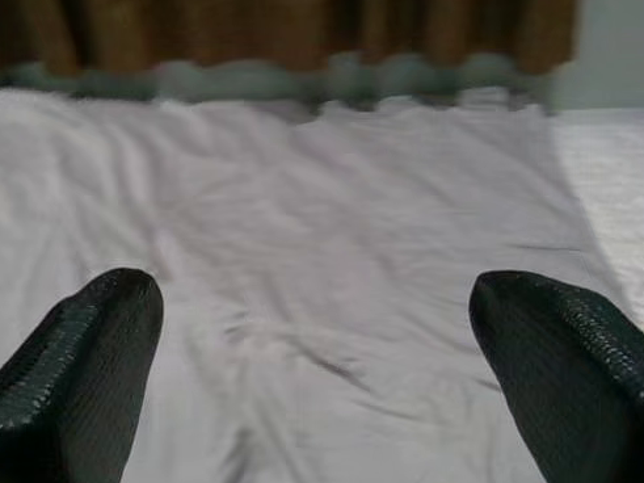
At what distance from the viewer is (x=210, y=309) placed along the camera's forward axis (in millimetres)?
552

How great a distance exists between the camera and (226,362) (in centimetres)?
47.9

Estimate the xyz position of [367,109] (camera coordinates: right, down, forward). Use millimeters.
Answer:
(86, -251, 1024)

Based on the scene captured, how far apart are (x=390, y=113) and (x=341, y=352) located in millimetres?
624

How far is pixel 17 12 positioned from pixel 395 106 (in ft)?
2.57

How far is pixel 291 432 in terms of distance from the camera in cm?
40.8

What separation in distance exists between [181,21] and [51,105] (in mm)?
320

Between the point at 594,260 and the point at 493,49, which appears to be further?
the point at 493,49

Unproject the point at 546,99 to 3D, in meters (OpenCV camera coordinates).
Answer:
(0.439, -0.280, 1.079)

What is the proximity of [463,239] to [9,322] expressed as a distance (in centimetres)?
52.5

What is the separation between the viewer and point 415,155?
85.8 cm

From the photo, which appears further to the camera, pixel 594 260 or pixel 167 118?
pixel 167 118

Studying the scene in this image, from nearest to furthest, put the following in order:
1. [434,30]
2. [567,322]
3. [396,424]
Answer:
[567,322] < [396,424] < [434,30]

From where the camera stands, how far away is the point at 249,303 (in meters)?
0.56

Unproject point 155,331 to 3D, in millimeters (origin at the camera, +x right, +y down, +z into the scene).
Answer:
(-32, 17, 99)

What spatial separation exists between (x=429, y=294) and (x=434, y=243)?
0.342ft

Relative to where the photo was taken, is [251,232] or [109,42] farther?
[109,42]

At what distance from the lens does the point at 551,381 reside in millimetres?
78

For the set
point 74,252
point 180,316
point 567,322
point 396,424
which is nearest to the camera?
point 567,322

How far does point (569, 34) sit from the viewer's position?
3.092ft

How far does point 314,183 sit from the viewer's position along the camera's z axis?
80.1cm

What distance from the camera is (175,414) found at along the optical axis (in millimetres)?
427

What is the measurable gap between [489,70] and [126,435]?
42.45 inches
